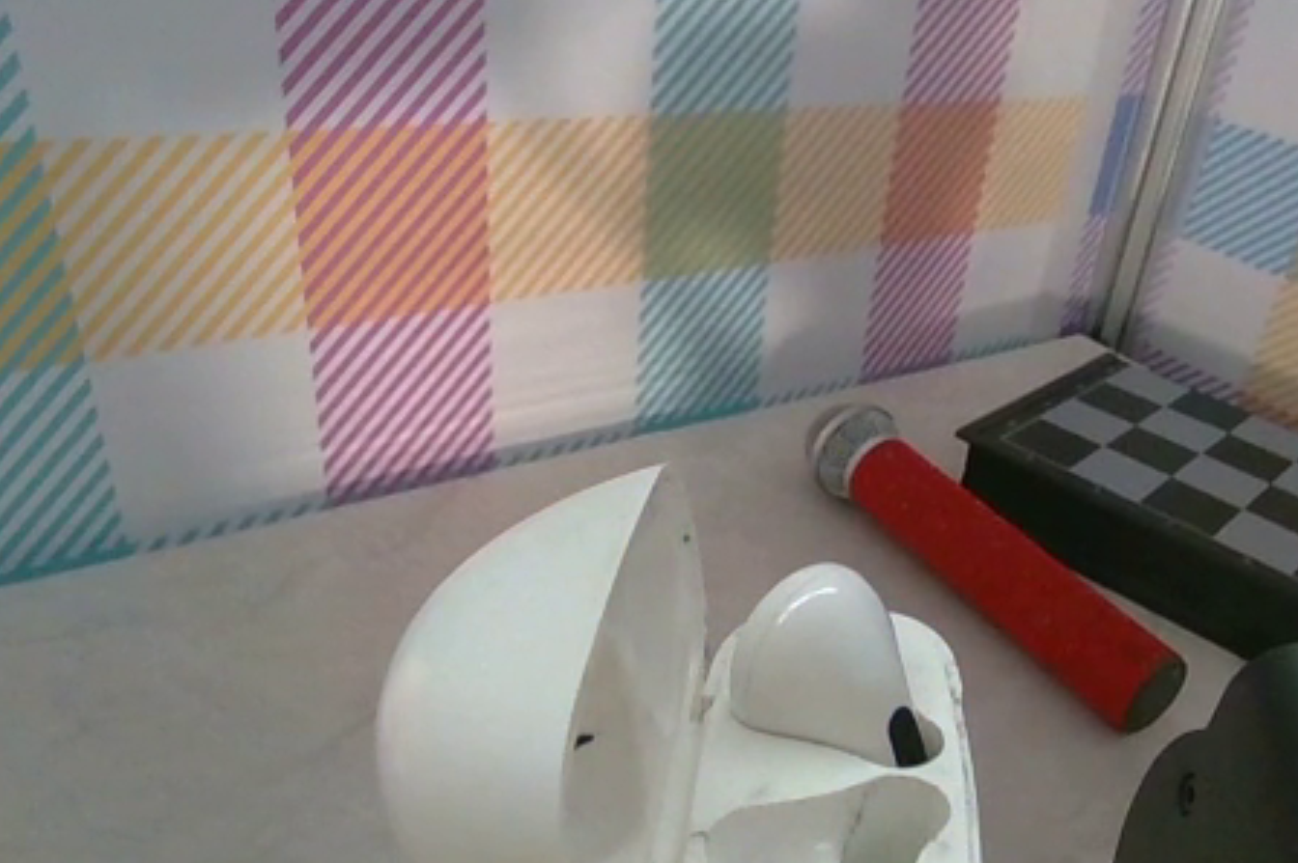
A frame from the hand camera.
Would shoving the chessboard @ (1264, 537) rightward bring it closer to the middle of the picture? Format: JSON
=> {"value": "no"}
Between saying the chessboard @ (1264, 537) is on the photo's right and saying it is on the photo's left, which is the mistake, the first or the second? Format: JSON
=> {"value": "the second"}
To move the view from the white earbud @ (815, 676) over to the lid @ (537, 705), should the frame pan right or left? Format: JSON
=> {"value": "left"}
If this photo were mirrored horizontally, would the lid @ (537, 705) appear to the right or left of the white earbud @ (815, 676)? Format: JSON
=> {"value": "right"}
